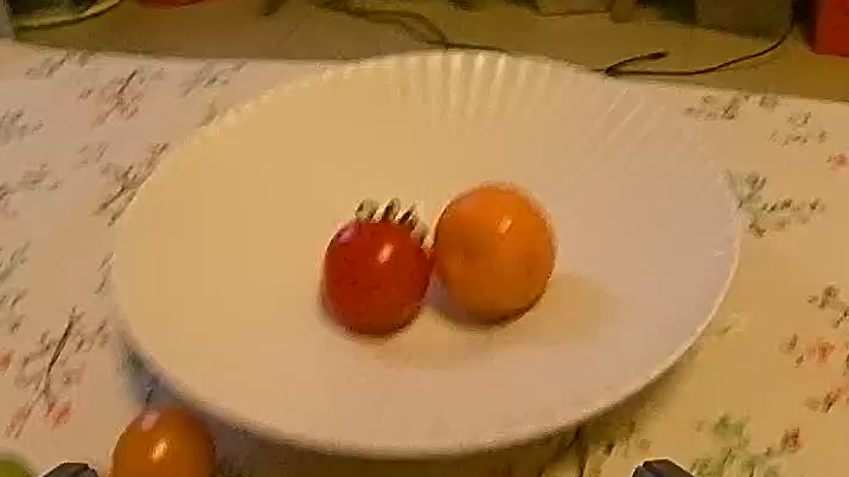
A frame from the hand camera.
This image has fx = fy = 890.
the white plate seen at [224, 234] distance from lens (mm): 322
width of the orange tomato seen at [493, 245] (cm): 4.0
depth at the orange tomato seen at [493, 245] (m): 0.277
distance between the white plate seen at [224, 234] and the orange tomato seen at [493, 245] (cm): 10.3
